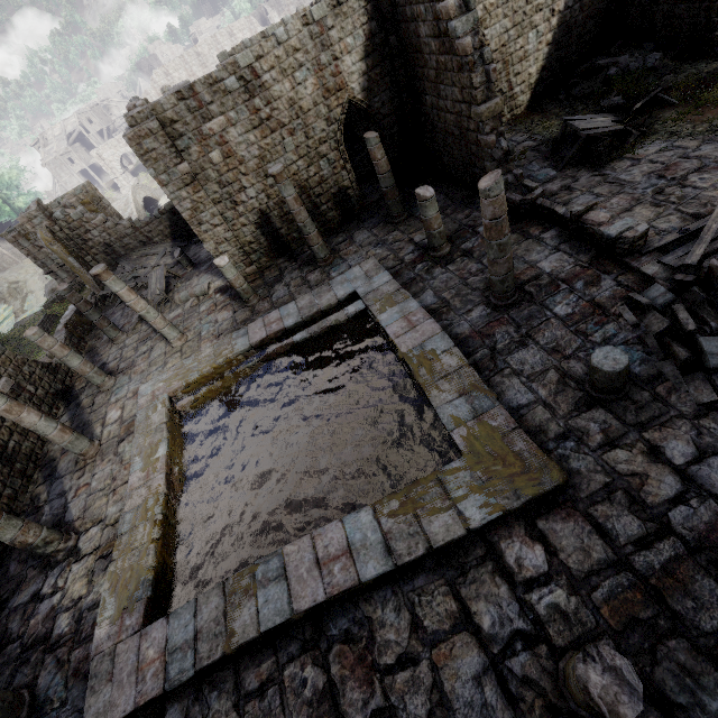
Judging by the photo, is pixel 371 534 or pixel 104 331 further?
pixel 104 331

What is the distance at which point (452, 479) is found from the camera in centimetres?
682

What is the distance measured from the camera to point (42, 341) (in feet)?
42.5

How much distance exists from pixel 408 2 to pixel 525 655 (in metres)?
16.9

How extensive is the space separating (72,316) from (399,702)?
72.5 ft

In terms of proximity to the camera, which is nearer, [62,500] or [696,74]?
[62,500]

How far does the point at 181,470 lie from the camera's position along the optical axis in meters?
10.7

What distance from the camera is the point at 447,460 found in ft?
25.4

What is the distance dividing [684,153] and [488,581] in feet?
43.8

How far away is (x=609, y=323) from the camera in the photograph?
8016 millimetres

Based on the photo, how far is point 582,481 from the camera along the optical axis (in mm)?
6336

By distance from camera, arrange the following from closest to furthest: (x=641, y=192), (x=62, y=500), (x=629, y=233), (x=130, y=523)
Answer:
(x=629, y=233) < (x=130, y=523) < (x=641, y=192) < (x=62, y=500)

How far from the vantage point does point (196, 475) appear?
10438 millimetres

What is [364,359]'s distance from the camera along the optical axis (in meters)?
10.7

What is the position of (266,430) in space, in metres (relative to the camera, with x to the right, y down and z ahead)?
(-2.68, 2.06, 10.38)

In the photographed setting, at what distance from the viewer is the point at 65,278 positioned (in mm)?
31422

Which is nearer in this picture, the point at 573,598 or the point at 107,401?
the point at 573,598

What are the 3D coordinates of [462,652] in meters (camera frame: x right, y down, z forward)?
(1.57, 4.44, 5.44)

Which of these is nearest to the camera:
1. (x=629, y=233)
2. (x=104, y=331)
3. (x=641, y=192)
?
(x=629, y=233)

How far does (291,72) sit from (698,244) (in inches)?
539

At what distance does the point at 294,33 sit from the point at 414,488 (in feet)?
49.8

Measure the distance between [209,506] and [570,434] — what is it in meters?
8.78

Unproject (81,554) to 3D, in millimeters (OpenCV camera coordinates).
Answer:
(-7535, 5313, 9742)
